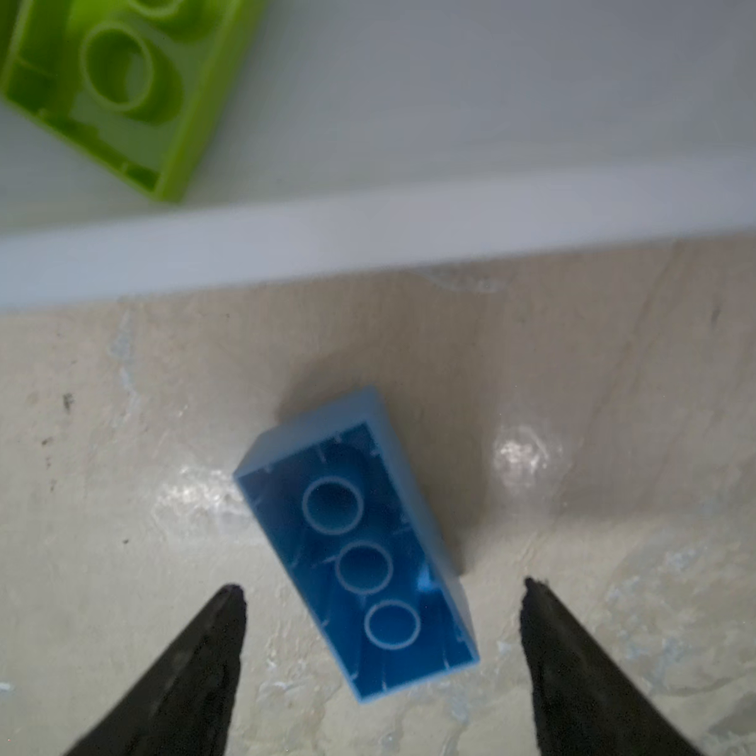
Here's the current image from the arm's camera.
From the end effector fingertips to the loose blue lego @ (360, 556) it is 1.2 centimeters.
